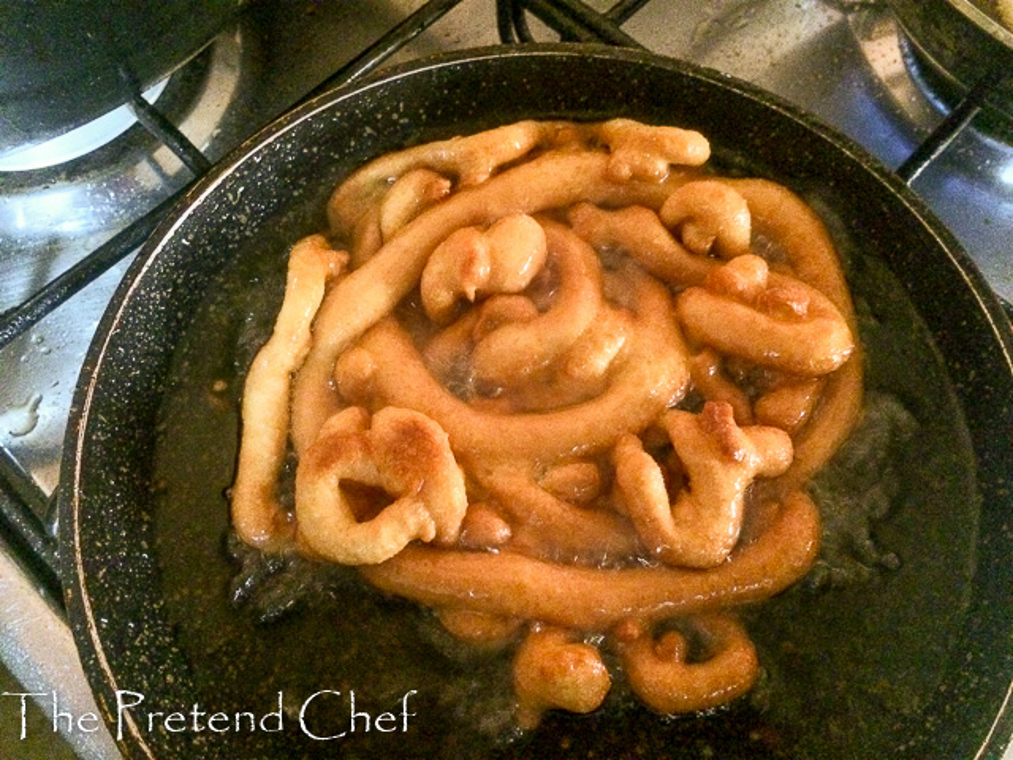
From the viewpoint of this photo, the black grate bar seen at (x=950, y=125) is 15.6 in away.
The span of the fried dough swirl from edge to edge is 6.2 in.
